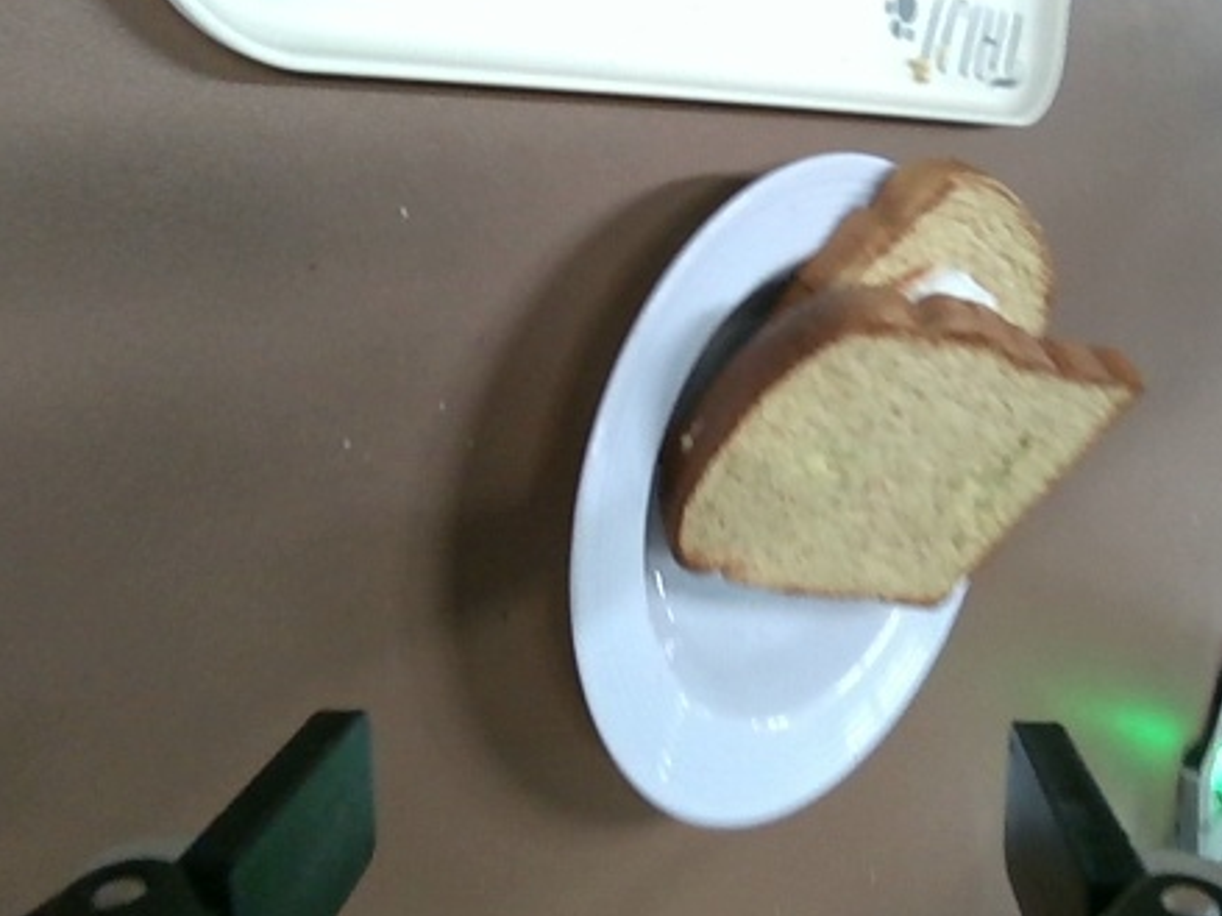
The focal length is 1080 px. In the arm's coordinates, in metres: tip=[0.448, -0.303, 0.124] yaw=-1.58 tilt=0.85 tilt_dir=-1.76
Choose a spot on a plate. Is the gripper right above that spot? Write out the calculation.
Plate: pixel (736, 700)
Going straight down, the gripper lands at: (292, 565)
Error right in the image ~ 0.131 m
Error up in the image ~ -0.086 m
Image right, in the arm's axes = (cos(yaw), sin(yaw)) = (cos(-1.58), sin(-1.58)) = (-0.009, -1.000)
Image up, in the arm's axes = (-sin(yaw), cos(yaw)) = (1.000, -0.009)
Move = error right * image right + error up * image up = 0.131 * (-0.009, -1.000) + (-0.086) * (1.000, -0.009) = (-0.087, -0.130) m
New position = tip + move = (0.448, -0.303) + (-0.087, -0.130) = (0.361, -0.433) m
Length of the move = sqrt((-0.087)**2 + (-0.130)**2) = 0.156 m
Lined up (within 0.02 m)? 0.156 >= 0.02, so no
